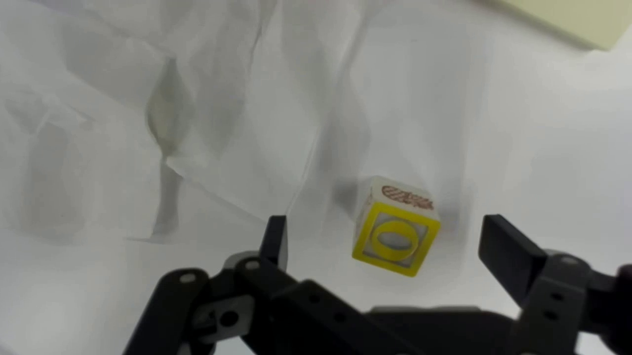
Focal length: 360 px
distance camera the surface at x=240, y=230 19.9 centimetres
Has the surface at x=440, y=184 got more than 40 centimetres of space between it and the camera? no
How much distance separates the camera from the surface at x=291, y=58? 15.5 centimetres
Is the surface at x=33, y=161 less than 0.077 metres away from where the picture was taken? no
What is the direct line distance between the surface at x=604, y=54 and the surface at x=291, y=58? 12.7 centimetres
